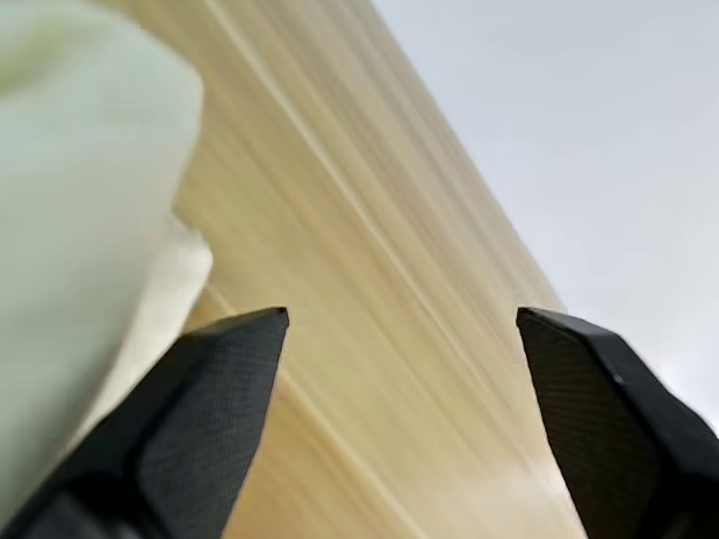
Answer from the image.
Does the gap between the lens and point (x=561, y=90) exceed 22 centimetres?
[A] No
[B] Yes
B
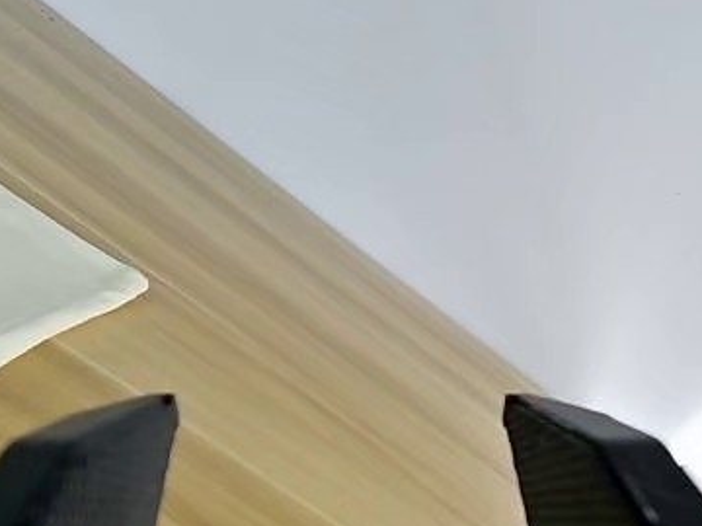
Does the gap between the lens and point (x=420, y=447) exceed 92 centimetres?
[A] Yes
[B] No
B
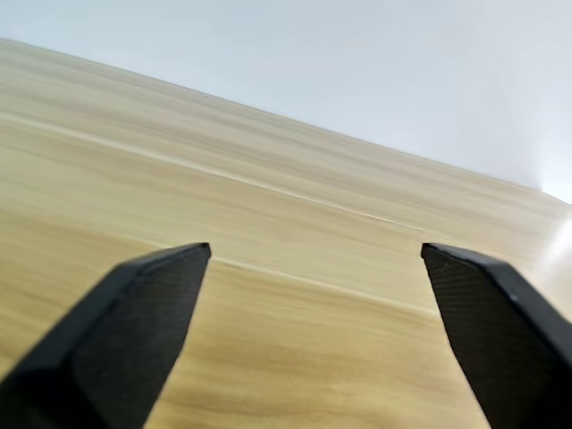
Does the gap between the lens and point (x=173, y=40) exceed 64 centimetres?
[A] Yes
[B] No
B
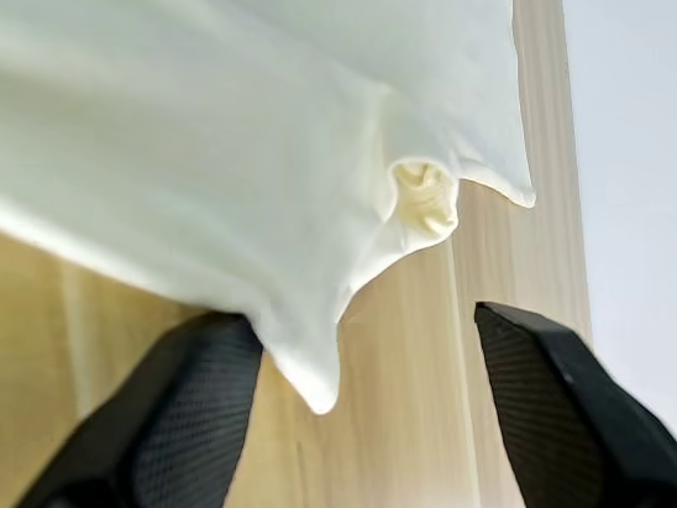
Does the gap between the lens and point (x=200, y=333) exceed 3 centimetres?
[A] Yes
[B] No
A
